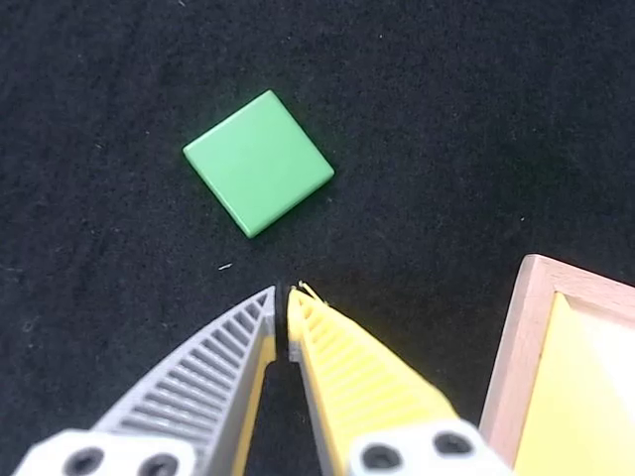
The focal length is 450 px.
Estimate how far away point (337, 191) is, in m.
0.15
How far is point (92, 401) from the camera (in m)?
0.14
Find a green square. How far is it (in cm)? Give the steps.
Position in the image: (259, 162)
Edge pixels: (225, 119), (293, 207)
Apparent size = sqrt((293 - 225)^2 + (207 - 119)^2) = 111 px
Real size: about 3.5 cm
Depth = focal length * real size / apparent size = 450 * 3.5 / 111 = 14.2 cm
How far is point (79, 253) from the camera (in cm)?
14.2
